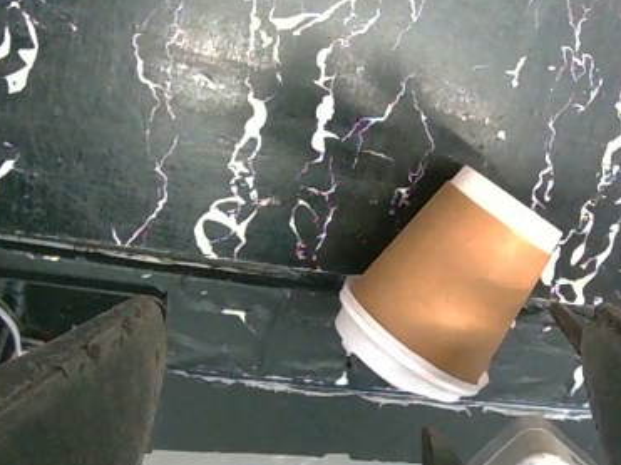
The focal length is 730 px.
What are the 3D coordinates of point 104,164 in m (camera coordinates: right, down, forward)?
(-0.097, -0.032, 0.355)

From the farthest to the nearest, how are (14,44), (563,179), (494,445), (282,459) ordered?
(282,459)
(563,179)
(14,44)
(494,445)

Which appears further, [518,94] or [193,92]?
[518,94]

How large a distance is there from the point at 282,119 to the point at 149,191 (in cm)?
7.4

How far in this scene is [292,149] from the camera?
0.366m

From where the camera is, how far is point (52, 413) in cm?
10.4

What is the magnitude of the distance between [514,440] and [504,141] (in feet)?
0.743

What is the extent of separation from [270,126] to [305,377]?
0.530 ft

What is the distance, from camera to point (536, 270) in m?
0.348

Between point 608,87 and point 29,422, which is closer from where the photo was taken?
point 29,422

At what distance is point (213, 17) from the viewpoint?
33.0 cm

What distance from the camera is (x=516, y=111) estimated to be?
376 mm

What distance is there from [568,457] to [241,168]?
230 mm

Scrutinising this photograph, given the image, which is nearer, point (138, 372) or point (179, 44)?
point (138, 372)

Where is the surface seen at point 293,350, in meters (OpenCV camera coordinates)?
(-0.009, 0.069, 0.429)

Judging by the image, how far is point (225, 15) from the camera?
331 millimetres

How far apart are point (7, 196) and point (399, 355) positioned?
199 mm

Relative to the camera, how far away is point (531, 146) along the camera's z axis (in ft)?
1.273

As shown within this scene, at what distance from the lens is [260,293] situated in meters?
0.406

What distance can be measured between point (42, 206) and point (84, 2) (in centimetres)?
10.0

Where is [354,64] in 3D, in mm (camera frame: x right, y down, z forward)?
(22, -81, 350)

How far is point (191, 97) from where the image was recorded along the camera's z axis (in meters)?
0.346

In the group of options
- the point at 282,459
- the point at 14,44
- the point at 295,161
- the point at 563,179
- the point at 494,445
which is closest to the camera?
the point at 494,445
